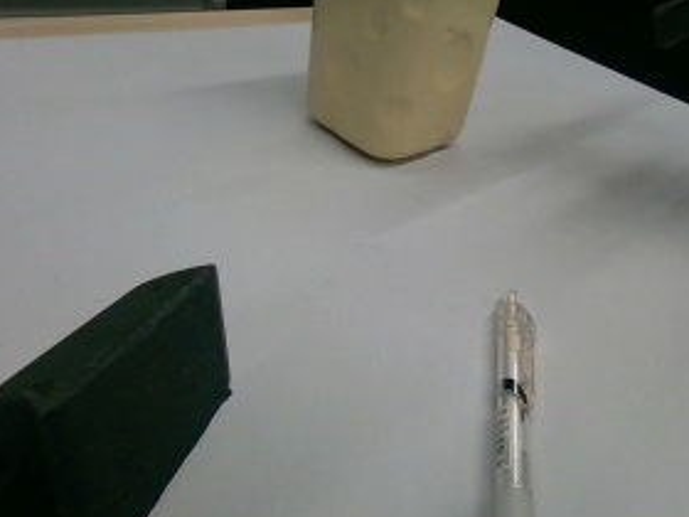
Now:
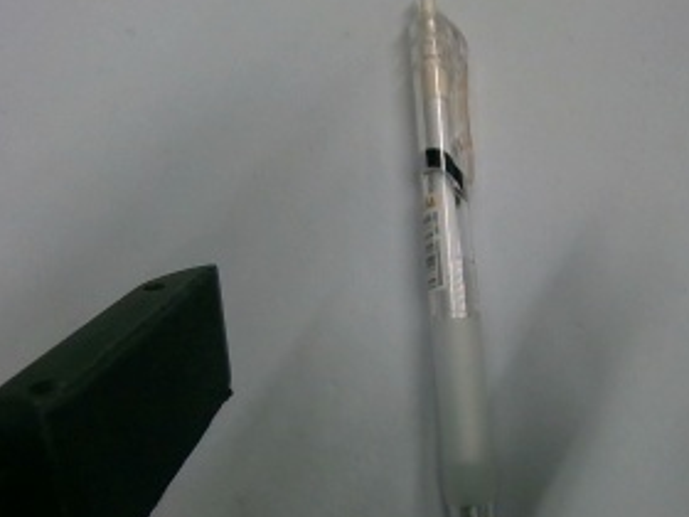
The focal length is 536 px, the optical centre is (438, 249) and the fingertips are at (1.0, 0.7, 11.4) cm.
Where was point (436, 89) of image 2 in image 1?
[513, 345]
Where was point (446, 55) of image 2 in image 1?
[521, 327]
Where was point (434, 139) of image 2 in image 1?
[509, 373]
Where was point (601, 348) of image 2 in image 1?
out of view
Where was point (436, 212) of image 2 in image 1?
[508, 417]
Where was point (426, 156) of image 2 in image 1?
[503, 383]
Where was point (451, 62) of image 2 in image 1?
[524, 332]
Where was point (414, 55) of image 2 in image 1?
[500, 325]
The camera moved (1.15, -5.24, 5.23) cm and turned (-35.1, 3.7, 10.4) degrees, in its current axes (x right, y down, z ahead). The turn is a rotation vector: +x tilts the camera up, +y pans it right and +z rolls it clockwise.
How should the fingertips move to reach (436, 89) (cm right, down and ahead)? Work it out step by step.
In image 1: (513, 345)
Lens distortion: small
Without the rotation = (513, 345) rotated by (35.1, -3.7, -10.4) degrees = (467, -12)
Parallax in y = -12 - 89 = -101 px
Pixels from centre = -12 - 249 = -261 px
Depth = (focal length * move down - pixels from centre * move ahead) / parallax = (536 * (-5.24) - (-261) * 5.23) / (-101) = (-2808.64 - (-1365.03)) / (-101) = -1443.61 / (-101) = 14.3 cm
Right of the camera = (x - centre x) * depth / focal length = (436 - 438) * 14.3 / 536 = -0.1 cm
Down from the camera = (y - centre y) * depth / focal length = (89 - 249) * 14.3 / 536 = -4.3 cm
From the fingertips = (right, down, depth) - fingertips = (-0.1, -4.3, 14.3) - (1.0, 0.7, 11.4) = (-1.1, -5.0, 2.9) cm
Between the fingers? no
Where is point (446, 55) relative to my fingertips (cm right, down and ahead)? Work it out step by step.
In image 1: (521, 327)
Lens distortion: small
Without the rotation = (521, 327) rotated by (35.1, -3.7, -10.4) degrees = (474, -35)
Parallax in y = -35 - 55 = -90 px
Pixels from centre = -35 - 249 = -284 px
Depth = (focal length * move down - pixels from centre * move ahead) / parallax = (536 * (-5.24) - (-284) * 5.23) / (-90) = (-2808.64 - (-1485.32)) / (-90) = -1323.32 / (-90) = 14.7 cm
Right of the camera = (x - centre x) * depth / focal length = (446 - 438) * 14.7 / 536 = 0.2 cm
Down from the camera = (y - centre y) * depth / focal length = (55 - 249) * 14.7 / 536 = -5.3 cm
From the fingertips = (right, down, depth) - fingertips = (0.2, -5.3, 14.7) - (1.0, 0.7, 11.4) = (-0.8, -6.0, 3.3) cm
Between the fingers? no
